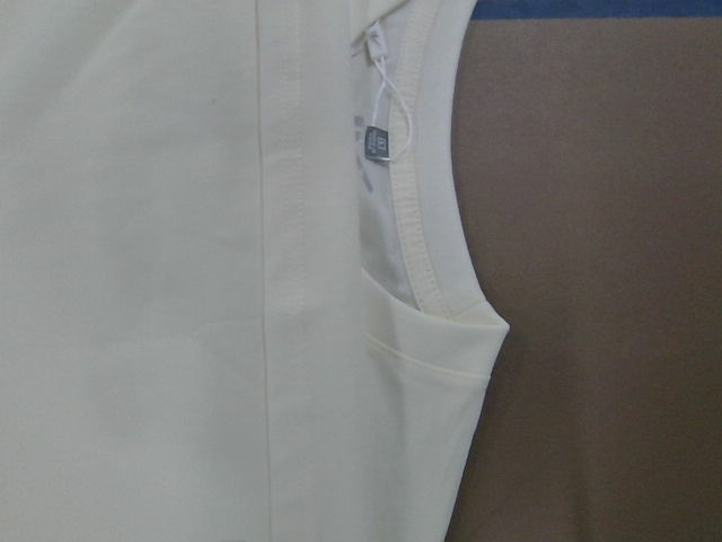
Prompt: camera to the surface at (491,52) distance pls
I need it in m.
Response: 0.219

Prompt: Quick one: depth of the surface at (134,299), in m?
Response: 0.216

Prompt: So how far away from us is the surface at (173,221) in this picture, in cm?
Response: 21.6

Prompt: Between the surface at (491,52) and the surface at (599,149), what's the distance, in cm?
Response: 6.1

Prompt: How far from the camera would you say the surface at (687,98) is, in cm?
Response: 21.6

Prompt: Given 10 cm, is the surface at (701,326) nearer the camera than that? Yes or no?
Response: No.

